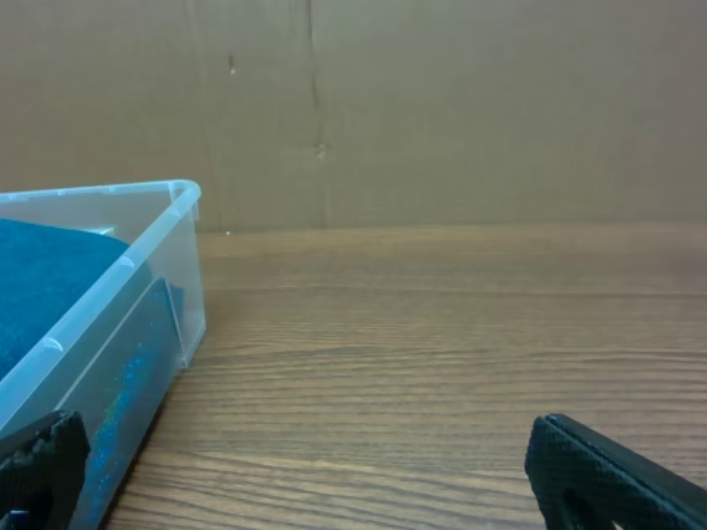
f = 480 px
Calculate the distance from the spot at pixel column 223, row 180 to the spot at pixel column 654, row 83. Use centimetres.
51.9cm
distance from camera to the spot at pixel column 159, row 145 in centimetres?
62.0cm
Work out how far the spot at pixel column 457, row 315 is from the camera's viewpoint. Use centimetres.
44.4cm
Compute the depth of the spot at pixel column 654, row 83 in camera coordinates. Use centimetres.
55.2cm
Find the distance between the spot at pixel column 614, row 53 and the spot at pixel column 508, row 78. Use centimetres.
10.9cm
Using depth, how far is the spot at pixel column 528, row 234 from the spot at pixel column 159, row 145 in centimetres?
48.3cm
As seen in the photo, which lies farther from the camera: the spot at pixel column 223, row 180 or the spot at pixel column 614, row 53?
the spot at pixel column 223, row 180
